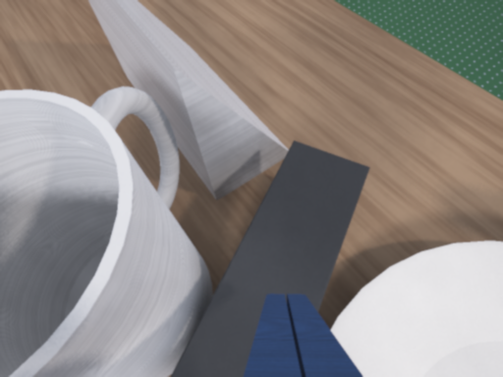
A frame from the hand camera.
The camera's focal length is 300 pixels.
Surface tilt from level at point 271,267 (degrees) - 0°
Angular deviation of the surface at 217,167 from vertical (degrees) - 0°
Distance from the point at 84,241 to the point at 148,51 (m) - 0.103 m
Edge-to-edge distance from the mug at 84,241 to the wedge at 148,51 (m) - 0.005 m
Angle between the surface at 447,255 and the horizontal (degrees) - 20°
